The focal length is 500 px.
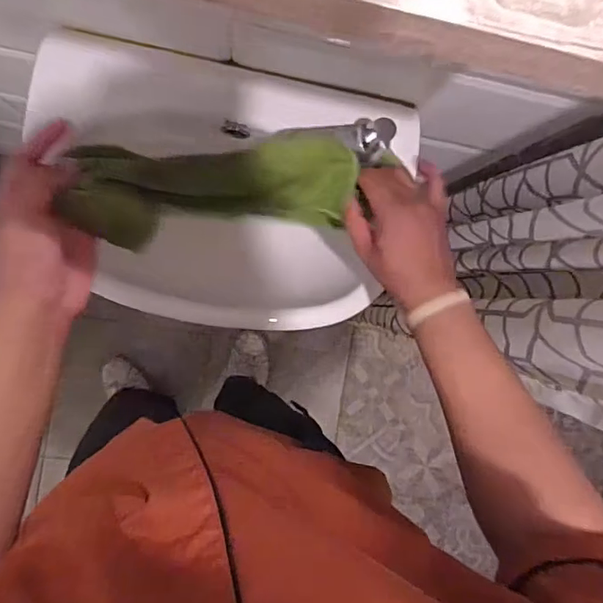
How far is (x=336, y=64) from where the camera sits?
0.57 metres

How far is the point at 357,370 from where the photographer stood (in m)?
1.51

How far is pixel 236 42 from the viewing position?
55.0 centimetres

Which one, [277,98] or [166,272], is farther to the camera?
[166,272]

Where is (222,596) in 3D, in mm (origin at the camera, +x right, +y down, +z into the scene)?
(-42, 159, 269)

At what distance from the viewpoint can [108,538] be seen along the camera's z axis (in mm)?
302

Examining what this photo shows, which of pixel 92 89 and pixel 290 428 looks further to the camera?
pixel 290 428

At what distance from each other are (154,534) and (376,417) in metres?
1.26

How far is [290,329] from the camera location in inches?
23.41

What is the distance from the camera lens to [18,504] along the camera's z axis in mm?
354

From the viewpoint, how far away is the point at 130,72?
53.5 cm

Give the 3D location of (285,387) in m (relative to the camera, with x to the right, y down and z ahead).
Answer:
(-0.046, 0.254, 1.470)

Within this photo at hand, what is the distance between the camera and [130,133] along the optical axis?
1.847ft

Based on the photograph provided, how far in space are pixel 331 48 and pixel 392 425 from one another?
1.18m

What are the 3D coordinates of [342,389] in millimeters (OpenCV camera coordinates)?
(122, 263, 1495)

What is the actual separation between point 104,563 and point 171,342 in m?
1.18

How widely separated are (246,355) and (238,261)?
710 mm

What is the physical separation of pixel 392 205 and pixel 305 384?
1.06 metres

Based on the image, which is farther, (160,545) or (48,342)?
(48,342)

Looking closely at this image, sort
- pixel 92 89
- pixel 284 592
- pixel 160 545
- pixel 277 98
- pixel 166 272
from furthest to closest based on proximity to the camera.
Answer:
pixel 166 272 → pixel 277 98 → pixel 92 89 → pixel 160 545 → pixel 284 592

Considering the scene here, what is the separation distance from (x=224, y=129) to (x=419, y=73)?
0.23 meters

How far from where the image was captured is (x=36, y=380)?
35.8 cm

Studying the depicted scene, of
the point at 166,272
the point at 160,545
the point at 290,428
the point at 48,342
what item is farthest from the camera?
the point at 290,428
